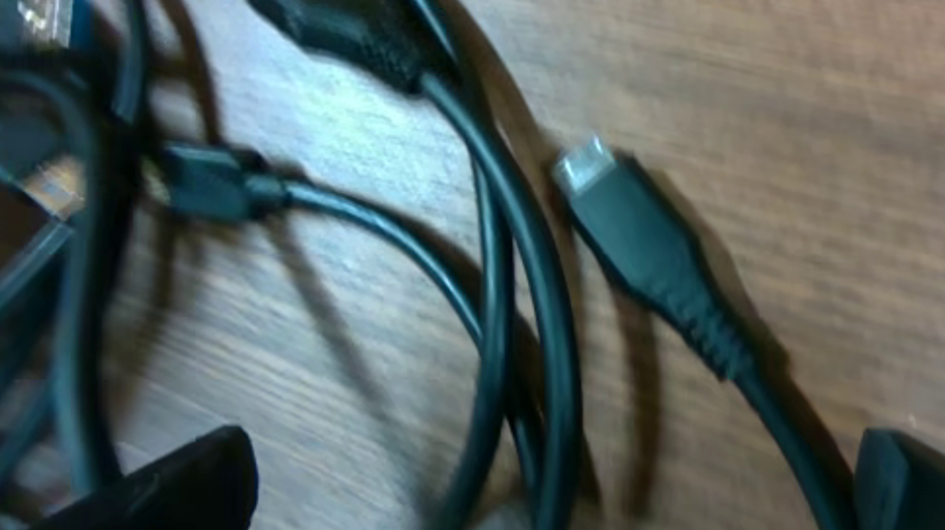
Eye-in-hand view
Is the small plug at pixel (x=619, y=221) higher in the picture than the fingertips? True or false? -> True
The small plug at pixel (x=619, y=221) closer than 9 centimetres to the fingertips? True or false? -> True
